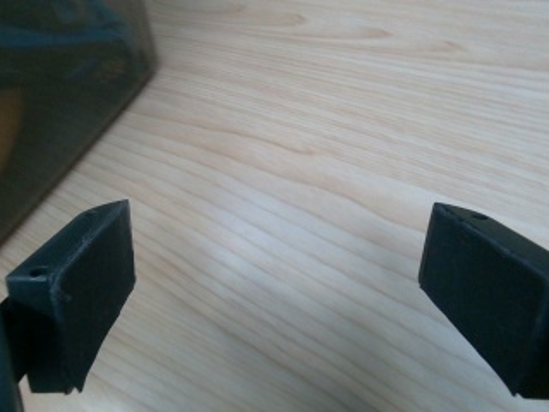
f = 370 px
1. Could you tell me how far apart the spot at (304, 203) and the spot at (527, 187) really are?
8.3 centimetres.
2. please estimate depth for the spot at (71, 232)
7.4 centimetres.
3. What's the depth of the spot at (527, 187) in this frame?
14.9 centimetres.
